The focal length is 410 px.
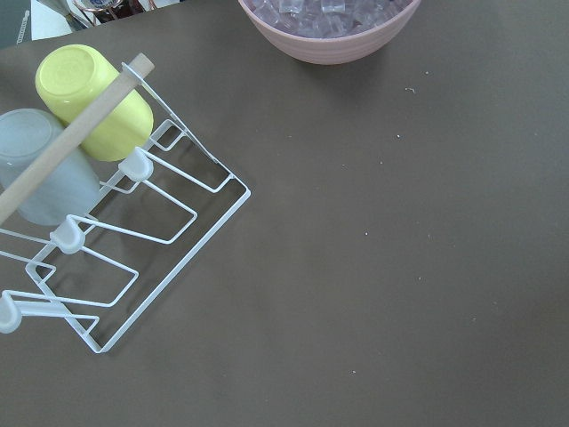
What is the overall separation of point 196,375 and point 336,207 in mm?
219

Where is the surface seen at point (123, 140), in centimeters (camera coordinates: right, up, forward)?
(-14.4, 6.7, 36.9)

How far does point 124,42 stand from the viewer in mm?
514

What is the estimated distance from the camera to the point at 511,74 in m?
0.43

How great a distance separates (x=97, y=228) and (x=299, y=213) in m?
0.23

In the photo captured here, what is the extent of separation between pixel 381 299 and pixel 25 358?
379 mm

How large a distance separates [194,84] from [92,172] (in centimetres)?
17.3

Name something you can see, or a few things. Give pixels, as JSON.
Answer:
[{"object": "wire rack", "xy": [115, 222]}]

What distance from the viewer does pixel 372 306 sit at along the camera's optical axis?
40.1 cm

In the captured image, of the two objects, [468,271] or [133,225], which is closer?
[468,271]

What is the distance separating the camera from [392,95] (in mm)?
448

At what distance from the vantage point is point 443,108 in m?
0.44

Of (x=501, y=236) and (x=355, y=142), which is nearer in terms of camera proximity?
(x=501, y=236)

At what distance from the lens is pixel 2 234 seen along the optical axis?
47.3 cm

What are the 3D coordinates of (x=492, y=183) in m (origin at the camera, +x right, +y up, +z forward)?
(0.206, 0.032, 0.412)

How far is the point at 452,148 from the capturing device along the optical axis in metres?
0.43

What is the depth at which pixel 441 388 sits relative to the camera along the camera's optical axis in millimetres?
376

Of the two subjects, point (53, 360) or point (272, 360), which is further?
point (53, 360)
